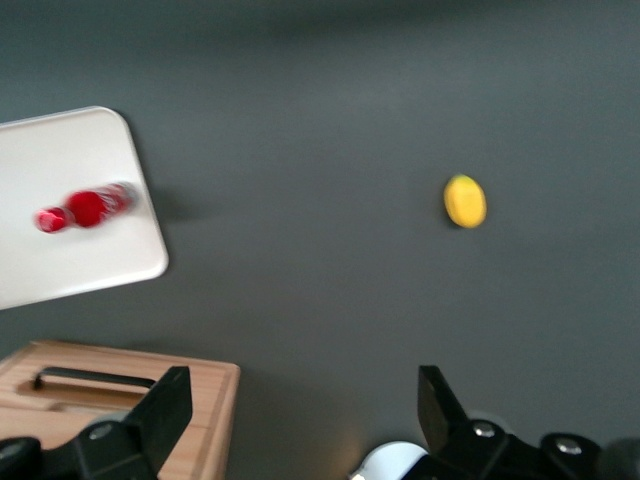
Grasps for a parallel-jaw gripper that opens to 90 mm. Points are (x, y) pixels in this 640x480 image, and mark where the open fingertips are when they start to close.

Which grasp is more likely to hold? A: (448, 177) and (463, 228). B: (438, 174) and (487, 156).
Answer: A

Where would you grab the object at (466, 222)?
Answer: [[457, 228], [460, 174]]

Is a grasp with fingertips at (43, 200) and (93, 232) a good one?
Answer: Yes

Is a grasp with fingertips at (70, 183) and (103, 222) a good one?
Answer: No

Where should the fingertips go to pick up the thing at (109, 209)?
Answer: [[40, 193], [99, 234]]

